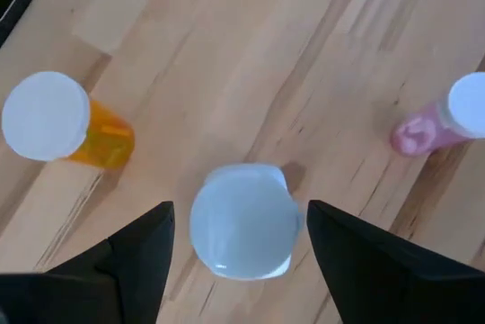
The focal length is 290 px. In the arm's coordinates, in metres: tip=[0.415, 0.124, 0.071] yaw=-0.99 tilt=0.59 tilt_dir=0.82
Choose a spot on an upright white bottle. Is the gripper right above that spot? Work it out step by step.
Upright white bottle: at (245, 219)
Going straight down, the gripper lands at: (245, 211)
Error right in the image ≈ 0.000 m
Error up in the image ≈ -0.004 m
Image right, in the arm's axes = (cos(yaw), sin(yaw)) = (cos(-0.99), sin(-0.99)) = (0.549, -0.836)
Image up, in the arm's axes = (-sin(yaw), cos(yaw)) = (0.836, 0.549)
Move = error right · image right + error up · image up = 0.000 · (0.549, -0.836) + (-0.004) · (0.836, 0.549) = (-0.003, -0.002) m
Goal = tip + move = (0.415, 0.124) + (-0.003, -0.002) = (0.412, 0.122) m
Length of the move = √((-0.003)² + (-0.002)²) = 0.004 m
Lined up (within 0.02 m)? 0.004 < 0.02, so yes
